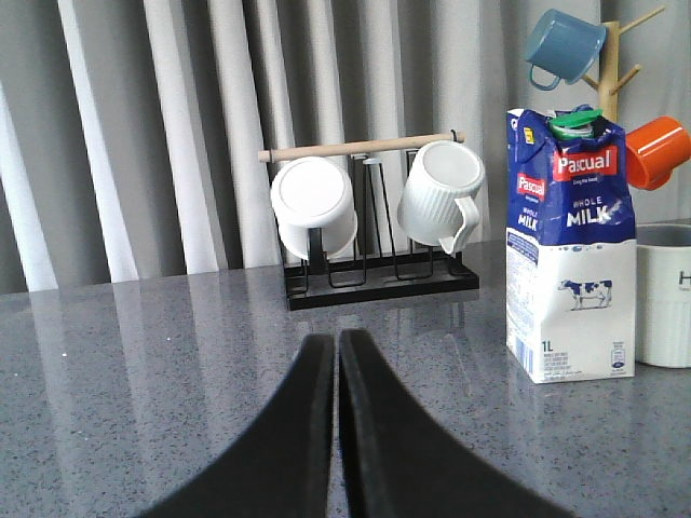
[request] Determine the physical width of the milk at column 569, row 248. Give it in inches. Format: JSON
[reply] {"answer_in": 3.8}
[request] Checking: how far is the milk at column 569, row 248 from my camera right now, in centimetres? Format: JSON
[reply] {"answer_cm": 36.8}
